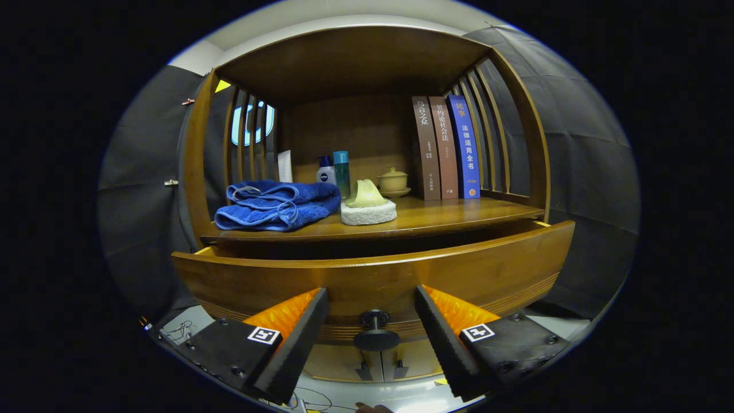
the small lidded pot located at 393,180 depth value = 43.3 cm
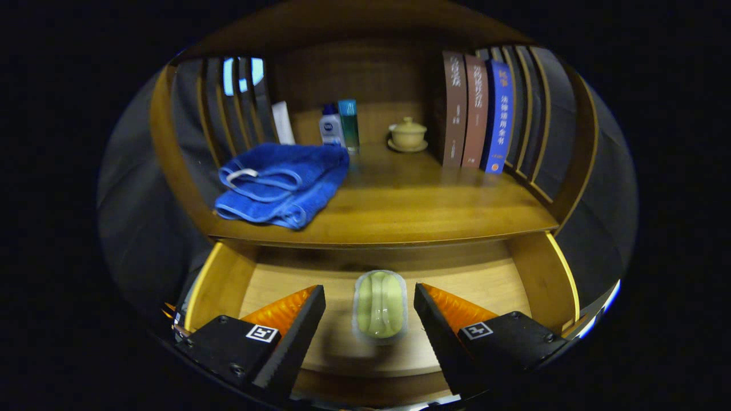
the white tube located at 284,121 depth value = 34.0 cm
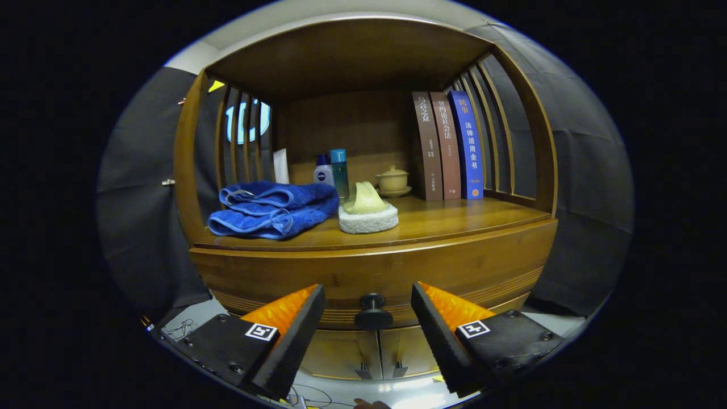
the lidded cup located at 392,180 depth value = 41.1 cm
